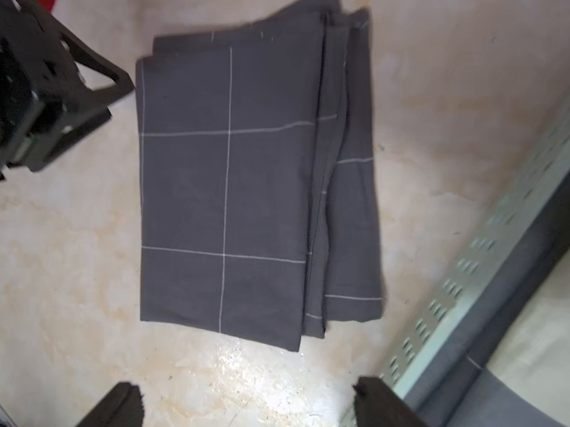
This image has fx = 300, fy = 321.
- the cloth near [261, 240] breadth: 0.205m.
